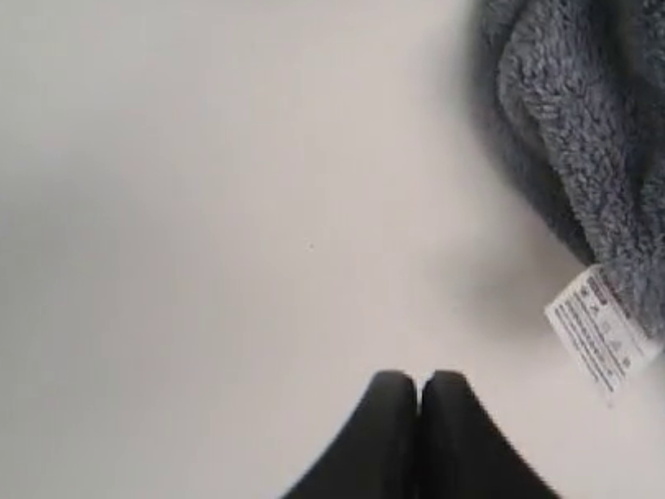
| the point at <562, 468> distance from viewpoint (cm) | 23 |
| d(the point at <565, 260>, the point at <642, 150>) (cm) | 5 |
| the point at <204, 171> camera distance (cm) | 25 |
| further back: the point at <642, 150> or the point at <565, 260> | point at <565, 260> |
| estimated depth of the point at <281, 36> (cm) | 24 |
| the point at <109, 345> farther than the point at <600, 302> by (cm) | 7 |
